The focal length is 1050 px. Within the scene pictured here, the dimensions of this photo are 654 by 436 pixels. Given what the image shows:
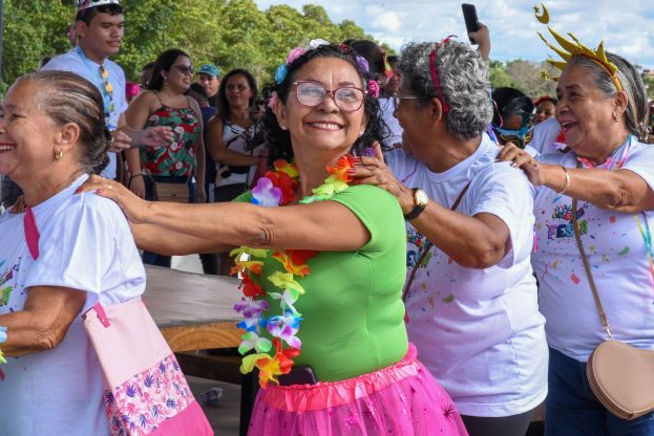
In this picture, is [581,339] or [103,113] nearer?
[103,113]

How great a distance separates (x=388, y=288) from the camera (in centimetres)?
228

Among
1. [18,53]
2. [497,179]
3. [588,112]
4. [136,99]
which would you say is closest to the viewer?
[497,179]

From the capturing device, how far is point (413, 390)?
2332mm

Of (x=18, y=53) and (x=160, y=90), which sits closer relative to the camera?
(x=160, y=90)

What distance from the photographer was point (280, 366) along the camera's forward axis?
2.28 metres

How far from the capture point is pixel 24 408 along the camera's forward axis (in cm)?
221

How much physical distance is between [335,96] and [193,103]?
5.02 meters

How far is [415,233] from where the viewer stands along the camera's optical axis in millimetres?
2854

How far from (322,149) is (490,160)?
1.87ft

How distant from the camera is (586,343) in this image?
3.19 metres

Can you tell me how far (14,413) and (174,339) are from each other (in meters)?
0.87

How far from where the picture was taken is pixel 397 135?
5.07 m

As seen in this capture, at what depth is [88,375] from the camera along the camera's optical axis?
2.25m

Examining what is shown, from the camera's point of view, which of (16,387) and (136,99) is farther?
(136,99)

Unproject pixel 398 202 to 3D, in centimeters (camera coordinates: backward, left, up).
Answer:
(-235, -16, 3)

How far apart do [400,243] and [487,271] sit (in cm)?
48

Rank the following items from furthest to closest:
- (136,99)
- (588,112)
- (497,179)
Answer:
(136,99) > (588,112) > (497,179)

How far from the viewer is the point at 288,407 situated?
2315 mm

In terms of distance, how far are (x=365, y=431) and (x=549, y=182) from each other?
36.3 inches

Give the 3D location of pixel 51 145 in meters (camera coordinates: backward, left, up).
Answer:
(-2.30, 0.60, 0.16)

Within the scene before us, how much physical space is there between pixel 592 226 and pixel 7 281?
69.2 inches

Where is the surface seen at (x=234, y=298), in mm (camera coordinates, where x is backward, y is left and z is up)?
(-3713, 326, -283)
